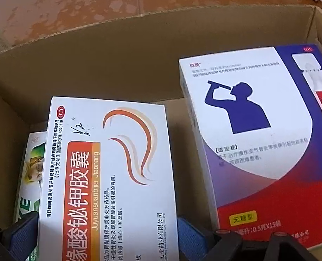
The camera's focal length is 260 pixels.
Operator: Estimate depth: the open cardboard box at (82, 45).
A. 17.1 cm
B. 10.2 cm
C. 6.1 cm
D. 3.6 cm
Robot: A.
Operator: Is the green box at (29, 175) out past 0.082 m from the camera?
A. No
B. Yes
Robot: B.
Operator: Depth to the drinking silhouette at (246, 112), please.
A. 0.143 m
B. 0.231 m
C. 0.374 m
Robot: A.
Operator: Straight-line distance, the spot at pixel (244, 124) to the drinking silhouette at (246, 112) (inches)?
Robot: 0.3 in
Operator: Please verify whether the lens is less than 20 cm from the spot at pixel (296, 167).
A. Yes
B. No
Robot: A.
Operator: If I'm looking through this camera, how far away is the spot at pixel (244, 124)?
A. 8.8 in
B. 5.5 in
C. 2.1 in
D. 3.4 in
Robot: B.
